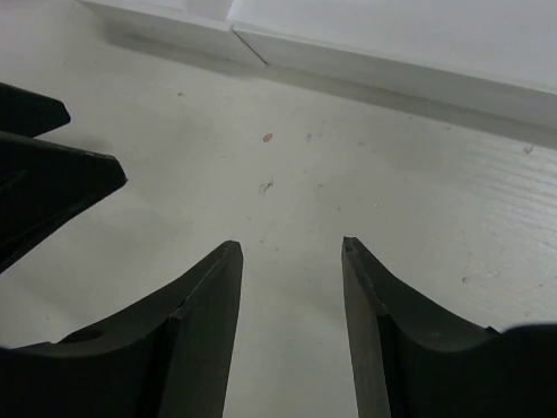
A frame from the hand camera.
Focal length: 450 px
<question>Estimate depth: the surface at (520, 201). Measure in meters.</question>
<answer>0.185 m</answer>
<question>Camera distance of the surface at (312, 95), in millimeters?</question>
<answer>236 mm</answer>
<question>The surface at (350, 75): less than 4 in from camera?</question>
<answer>no</answer>
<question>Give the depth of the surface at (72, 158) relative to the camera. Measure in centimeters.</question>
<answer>16.8 cm</answer>
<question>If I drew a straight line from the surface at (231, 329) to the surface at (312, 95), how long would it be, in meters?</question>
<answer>0.148 m</answer>
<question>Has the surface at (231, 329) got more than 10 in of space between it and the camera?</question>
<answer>no</answer>
